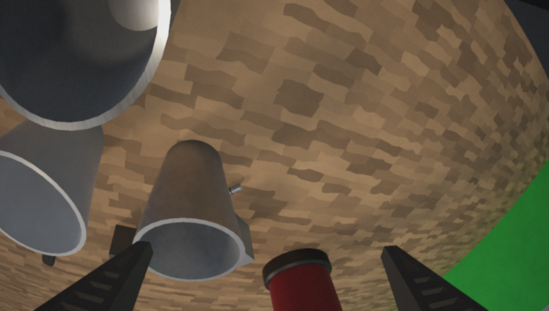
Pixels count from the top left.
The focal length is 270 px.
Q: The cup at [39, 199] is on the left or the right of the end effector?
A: left
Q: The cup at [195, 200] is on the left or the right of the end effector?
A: left
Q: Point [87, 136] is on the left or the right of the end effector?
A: left
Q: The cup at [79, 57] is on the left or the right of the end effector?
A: left
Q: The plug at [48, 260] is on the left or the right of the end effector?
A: left
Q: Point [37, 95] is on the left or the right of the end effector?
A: left
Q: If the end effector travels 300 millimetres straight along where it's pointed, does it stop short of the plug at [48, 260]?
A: no
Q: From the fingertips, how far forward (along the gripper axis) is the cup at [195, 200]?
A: about 52 millimetres
